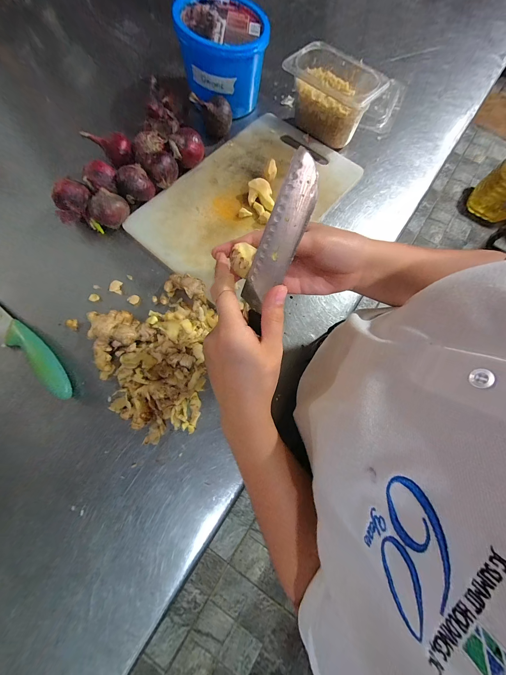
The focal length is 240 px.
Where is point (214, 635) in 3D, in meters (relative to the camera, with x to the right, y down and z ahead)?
(-0.159, 1.231, 1.000)

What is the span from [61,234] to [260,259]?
0.40m

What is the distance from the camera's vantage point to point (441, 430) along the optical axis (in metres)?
0.14

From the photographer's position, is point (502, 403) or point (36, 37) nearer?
point (502, 403)

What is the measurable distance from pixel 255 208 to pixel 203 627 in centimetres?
156.8

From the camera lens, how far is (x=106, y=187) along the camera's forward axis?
403mm

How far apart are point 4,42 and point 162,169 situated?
3.879ft

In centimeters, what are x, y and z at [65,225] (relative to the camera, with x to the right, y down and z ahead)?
(-31.6, -18.9, 40.8)

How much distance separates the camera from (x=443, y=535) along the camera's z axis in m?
0.11

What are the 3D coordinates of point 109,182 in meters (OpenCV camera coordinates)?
(-0.239, -0.258, 0.403)

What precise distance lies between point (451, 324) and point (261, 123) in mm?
572

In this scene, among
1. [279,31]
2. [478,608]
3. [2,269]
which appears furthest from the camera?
[279,31]

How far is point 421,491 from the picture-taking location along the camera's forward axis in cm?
12.7

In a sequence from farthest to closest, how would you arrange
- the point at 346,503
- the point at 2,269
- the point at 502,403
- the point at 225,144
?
the point at 225,144 → the point at 2,269 → the point at 346,503 → the point at 502,403

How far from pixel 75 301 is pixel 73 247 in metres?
0.10

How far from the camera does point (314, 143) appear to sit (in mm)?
494

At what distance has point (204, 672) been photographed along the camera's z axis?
0.98m

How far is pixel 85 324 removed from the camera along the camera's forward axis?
0.37 meters

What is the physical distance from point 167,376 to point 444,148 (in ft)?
2.40

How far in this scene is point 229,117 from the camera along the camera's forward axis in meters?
0.47

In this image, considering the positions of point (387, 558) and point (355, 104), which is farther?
point (355, 104)

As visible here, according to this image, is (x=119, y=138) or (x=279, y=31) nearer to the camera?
(x=119, y=138)

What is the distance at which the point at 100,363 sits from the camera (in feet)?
1.09
